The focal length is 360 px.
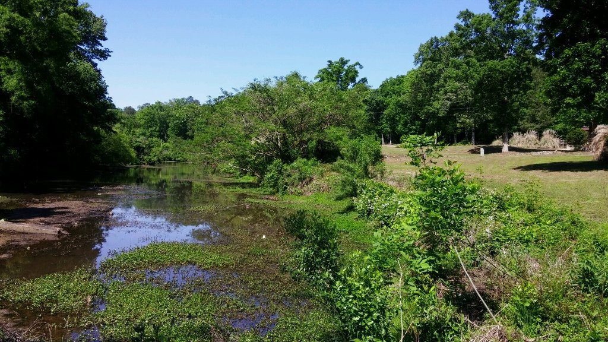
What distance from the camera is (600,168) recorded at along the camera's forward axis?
20047mm

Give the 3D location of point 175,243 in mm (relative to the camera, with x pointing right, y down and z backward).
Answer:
(-4688, 2653, -13078)

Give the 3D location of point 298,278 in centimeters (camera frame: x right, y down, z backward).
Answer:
(-15, 283, -947)

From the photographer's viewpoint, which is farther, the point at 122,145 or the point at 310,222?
the point at 122,145

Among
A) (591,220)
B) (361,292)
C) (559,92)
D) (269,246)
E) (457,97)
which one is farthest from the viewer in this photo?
(457,97)

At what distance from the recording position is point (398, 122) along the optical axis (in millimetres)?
63438

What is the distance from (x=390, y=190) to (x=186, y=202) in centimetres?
1531

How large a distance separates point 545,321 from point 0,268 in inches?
509

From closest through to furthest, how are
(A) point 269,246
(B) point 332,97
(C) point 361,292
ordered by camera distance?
(C) point 361,292 → (A) point 269,246 → (B) point 332,97

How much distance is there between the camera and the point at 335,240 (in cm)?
824

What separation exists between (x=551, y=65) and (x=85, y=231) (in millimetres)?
26446

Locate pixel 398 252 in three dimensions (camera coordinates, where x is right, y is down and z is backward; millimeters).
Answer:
(1492, 1286, -5648)

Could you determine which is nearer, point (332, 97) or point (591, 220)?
point (591, 220)

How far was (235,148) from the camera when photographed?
2986cm

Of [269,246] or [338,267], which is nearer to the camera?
[338,267]

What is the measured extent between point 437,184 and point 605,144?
977 inches

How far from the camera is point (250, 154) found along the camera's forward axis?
30578 mm

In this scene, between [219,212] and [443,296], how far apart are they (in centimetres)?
1516

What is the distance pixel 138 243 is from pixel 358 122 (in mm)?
23018

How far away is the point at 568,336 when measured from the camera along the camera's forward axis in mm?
4676

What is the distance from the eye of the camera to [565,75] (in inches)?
797

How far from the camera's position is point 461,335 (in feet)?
17.3

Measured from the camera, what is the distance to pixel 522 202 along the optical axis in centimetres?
998
